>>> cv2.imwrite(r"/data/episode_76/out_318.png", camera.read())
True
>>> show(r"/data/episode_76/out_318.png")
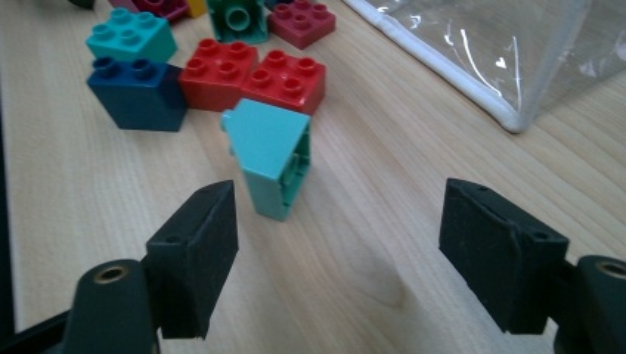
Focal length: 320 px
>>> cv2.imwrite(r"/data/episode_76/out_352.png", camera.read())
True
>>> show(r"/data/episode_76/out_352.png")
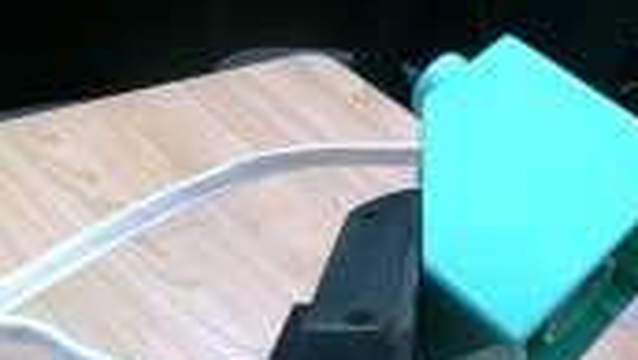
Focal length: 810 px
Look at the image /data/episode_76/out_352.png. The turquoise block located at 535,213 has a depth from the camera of 9 cm.
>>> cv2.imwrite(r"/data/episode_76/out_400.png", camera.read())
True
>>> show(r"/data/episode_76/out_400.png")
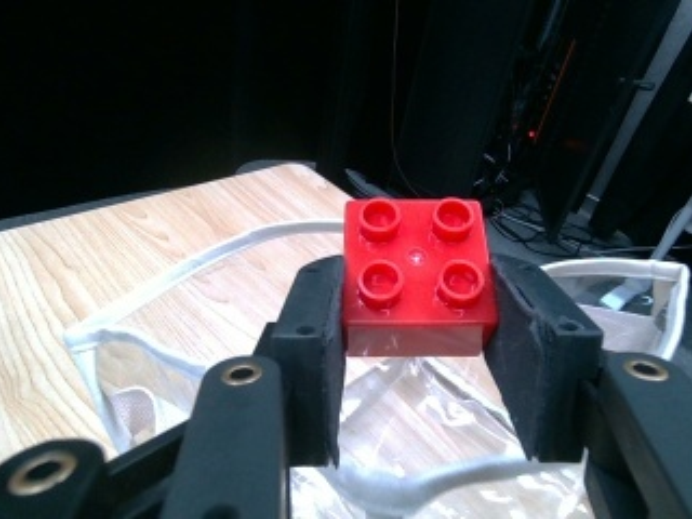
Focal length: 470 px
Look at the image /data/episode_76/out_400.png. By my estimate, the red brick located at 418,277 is 10 cm from the camera.
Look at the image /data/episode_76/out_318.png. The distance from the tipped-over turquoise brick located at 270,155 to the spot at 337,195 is 4 cm.
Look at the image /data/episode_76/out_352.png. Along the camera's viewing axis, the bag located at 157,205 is 31 cm out.
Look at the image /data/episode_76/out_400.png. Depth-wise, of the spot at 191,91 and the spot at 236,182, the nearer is the spot at 236,182.
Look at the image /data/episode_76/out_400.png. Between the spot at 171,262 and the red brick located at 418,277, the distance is 43 cm.
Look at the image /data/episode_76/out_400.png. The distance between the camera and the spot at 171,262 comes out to 49 cm.
